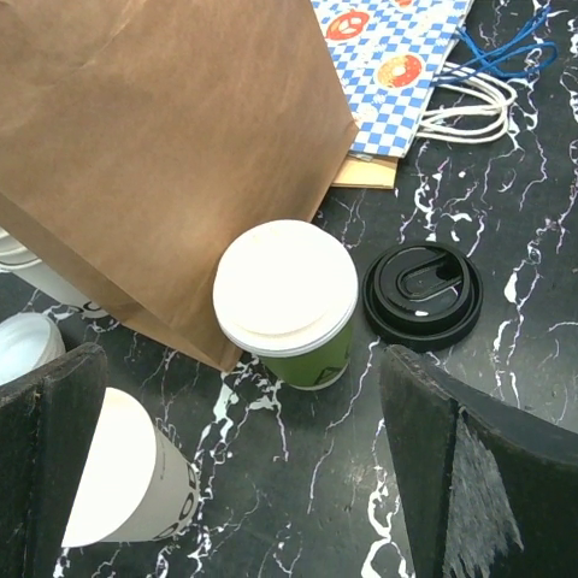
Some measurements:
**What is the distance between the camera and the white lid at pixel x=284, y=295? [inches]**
The camera is 12.2 inches from the white lid at pixel x=284, y=295.

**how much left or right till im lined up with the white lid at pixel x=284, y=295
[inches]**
It's 0.8 inches to the right.

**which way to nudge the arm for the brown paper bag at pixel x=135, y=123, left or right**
It's left for the brown paper bag at pixel x=135, y=123.

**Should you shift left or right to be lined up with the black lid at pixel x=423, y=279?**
Right, I think.

